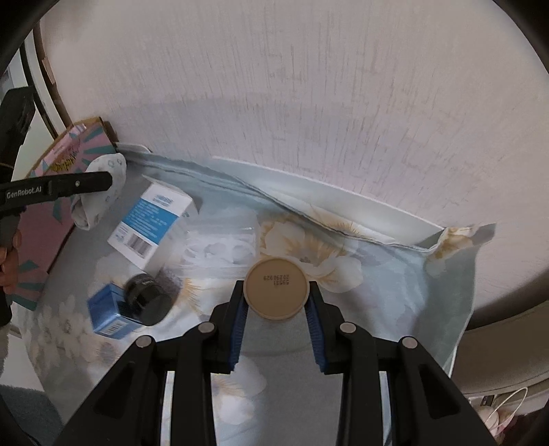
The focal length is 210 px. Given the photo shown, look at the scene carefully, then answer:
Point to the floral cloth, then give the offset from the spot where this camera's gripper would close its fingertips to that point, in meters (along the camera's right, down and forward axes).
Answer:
(395,292), offset (0.124, 0.027, 0.054)

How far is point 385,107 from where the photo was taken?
0.101 metres

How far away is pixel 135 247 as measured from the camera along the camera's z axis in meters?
0.187

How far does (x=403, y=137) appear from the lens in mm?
111

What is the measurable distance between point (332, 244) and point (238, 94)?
0.543ft

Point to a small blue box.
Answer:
(110,314)

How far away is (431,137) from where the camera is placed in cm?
9.9

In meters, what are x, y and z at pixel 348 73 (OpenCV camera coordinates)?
(0.044, -0.092, 0.093)

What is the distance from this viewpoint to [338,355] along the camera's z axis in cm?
6.4

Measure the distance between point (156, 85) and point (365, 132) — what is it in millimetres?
204

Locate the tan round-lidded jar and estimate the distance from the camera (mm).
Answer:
(275, 288), 100 mm

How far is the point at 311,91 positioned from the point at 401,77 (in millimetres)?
59

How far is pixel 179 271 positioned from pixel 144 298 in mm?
55

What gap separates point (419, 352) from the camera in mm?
53

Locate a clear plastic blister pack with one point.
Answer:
(220, 247)

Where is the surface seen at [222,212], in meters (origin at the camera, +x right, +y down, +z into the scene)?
(-0.056, -0.019, 0.229)

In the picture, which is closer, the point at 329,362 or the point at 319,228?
the point at 329,362

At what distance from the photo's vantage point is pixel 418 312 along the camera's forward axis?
0.168 m

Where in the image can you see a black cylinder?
(148, 302)

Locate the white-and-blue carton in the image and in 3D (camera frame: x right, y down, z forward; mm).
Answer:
(154,223), at (-125, -7, 199)

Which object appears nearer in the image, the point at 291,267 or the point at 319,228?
the point at 291,267

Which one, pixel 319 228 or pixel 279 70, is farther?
pixel 319 228

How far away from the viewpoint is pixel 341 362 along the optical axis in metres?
0.062
